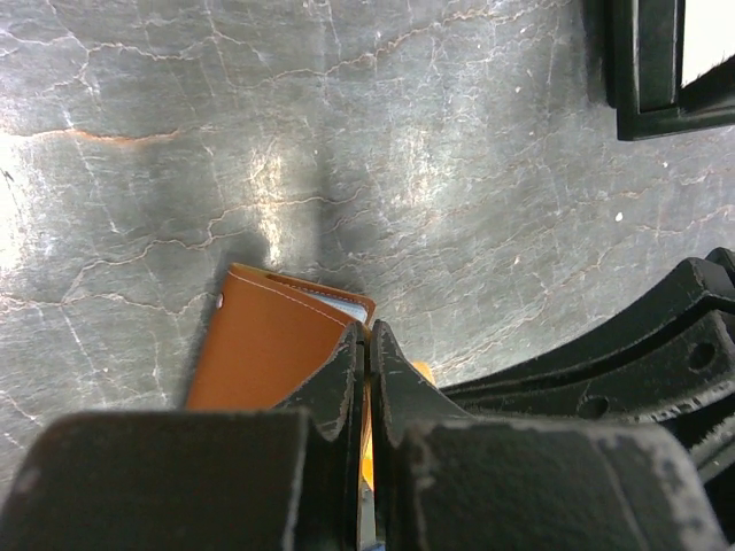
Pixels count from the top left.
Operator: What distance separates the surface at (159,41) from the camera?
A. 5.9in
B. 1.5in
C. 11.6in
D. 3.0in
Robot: A. 5.9in
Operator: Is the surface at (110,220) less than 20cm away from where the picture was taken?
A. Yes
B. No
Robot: A. Yes
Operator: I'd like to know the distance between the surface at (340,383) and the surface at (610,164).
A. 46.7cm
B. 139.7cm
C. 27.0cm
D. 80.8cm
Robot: C. 27.0cm
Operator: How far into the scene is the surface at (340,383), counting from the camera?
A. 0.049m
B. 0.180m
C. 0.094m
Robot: C. 0.094m
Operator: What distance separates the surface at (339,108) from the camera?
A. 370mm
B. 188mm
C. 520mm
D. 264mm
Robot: B. 188mm
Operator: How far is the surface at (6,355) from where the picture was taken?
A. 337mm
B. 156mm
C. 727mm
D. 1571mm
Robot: B. 156mm
